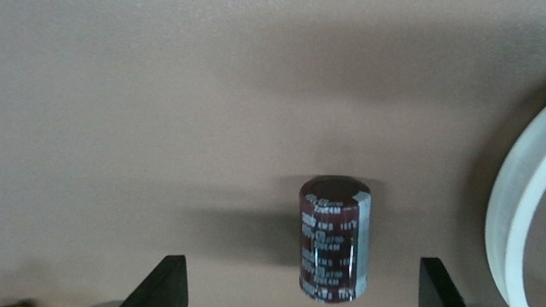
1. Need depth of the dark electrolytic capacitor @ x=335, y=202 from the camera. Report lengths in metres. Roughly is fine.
~0.16 m
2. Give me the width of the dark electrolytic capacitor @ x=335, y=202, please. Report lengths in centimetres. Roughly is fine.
~3 cm
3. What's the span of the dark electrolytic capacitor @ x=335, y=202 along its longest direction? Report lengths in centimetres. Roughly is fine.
~5 cm
